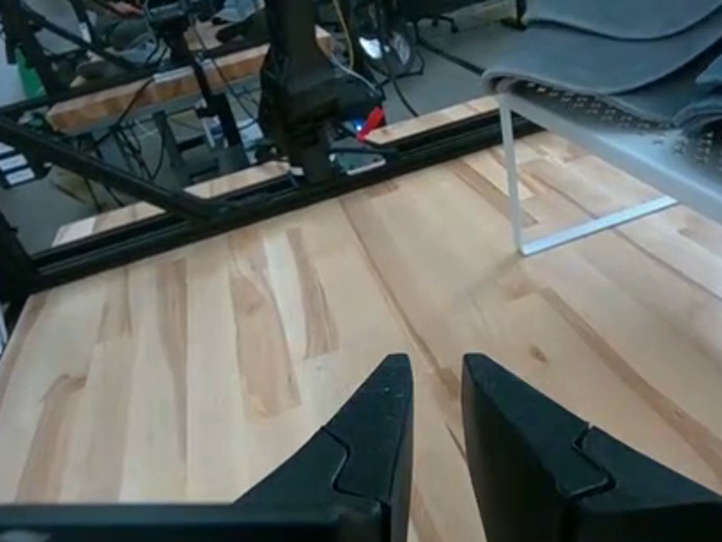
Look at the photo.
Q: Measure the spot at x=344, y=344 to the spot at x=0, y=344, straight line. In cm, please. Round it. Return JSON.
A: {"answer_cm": 36}
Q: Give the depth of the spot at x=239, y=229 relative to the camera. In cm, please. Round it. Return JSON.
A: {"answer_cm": 70}
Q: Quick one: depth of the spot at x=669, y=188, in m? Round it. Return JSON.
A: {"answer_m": 0.28}
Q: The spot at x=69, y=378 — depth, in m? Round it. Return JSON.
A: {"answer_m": 0.52}
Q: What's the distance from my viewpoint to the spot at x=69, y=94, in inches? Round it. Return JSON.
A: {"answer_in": 63}
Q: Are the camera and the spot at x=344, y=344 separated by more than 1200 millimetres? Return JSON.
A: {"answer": false}
